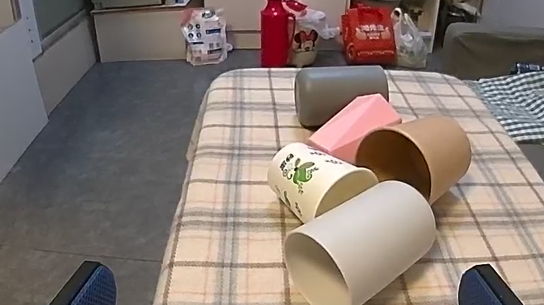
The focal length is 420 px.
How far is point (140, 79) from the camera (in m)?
1.835
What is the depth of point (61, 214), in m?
1.084
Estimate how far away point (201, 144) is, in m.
0.470
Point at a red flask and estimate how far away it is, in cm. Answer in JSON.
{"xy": [276, 20], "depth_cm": 168.4}
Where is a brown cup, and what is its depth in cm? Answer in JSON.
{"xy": [428, 152], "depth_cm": 33.2}
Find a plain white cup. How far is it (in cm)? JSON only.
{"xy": [356, 248], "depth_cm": 26.5}
